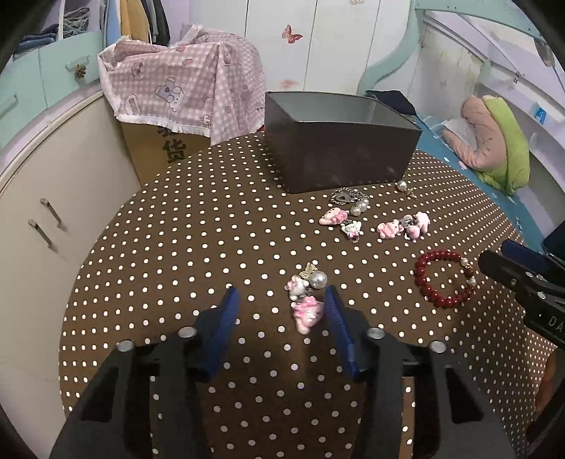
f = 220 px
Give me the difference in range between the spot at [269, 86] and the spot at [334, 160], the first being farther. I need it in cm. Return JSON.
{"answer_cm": 99.9}
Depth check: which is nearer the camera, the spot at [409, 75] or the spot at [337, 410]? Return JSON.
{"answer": "spot at [337, 410]"}
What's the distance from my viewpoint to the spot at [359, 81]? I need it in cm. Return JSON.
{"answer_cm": 114.8}
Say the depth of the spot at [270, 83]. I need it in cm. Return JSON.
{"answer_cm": 115.7}
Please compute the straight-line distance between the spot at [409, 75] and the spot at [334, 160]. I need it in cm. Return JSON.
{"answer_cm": 166.3}
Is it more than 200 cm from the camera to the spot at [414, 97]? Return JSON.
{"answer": false}
